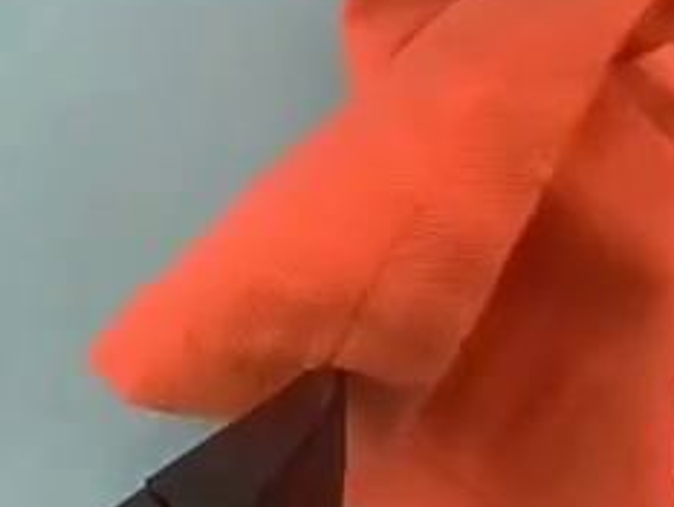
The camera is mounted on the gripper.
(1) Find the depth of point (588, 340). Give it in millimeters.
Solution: 146 mm.
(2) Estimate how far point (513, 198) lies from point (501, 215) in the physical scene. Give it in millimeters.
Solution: 3 mm.
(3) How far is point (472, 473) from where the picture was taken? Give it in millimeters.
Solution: 142 mm.
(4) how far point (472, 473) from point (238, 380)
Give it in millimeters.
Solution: 43 mm.
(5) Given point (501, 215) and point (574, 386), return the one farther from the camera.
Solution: Point (574, 386).
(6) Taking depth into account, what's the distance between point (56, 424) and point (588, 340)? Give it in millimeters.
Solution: 91 mm.
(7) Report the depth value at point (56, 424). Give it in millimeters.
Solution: 164 mm.
